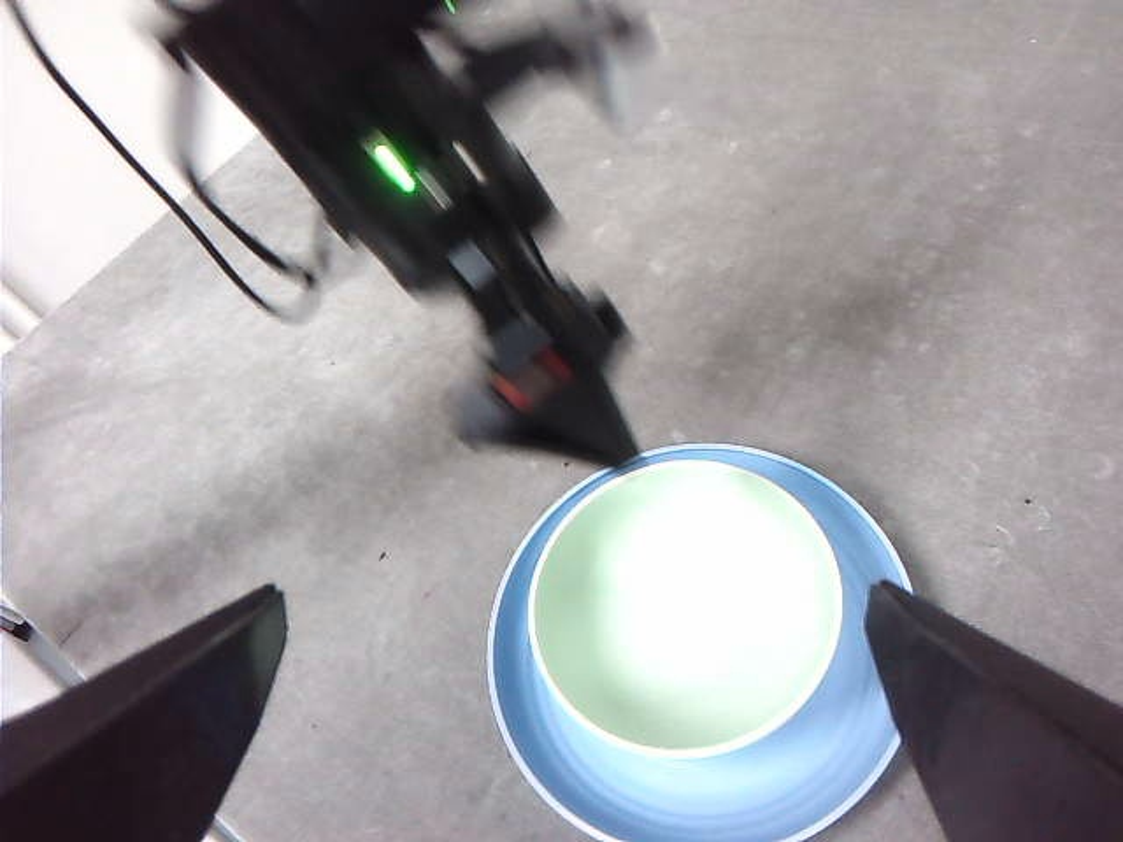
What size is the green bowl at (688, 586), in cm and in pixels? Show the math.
Physical size ≈ 13.9 cm
Edges: (578, 717), (795, 500)
Apparent size = sqrt((795 - 578)^2 + (717 - 500)^2) = 307 px
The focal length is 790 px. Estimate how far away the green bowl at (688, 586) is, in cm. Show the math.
Depth = focal length * physical size / apparent size = 790 * 13.9 / 307 = 35.8 cm
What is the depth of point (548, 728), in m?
0.38
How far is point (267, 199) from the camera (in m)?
0.76
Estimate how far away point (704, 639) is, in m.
0.39
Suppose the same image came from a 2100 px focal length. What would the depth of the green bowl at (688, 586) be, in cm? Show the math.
Depth = focal length * physical size / apparent size = 2100 * 13.9 / 307 = 95.1 cm
